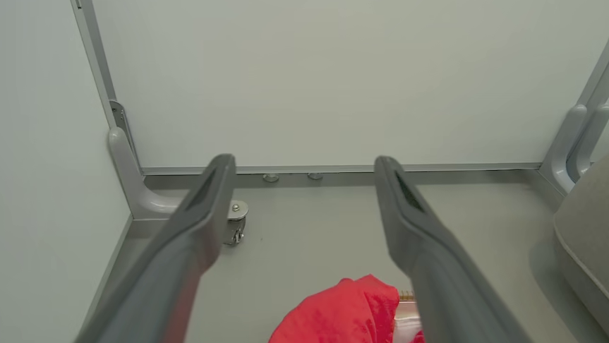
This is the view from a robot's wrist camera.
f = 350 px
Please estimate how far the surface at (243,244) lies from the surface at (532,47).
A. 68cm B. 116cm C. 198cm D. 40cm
A
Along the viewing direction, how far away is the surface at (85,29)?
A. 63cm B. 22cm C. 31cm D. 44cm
D
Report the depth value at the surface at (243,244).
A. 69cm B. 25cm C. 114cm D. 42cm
A
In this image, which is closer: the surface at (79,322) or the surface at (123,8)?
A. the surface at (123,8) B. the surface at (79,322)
B
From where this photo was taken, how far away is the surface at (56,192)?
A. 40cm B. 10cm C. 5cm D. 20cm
A
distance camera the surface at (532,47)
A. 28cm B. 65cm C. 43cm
B
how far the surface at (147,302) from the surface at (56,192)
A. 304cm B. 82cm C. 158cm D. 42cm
D
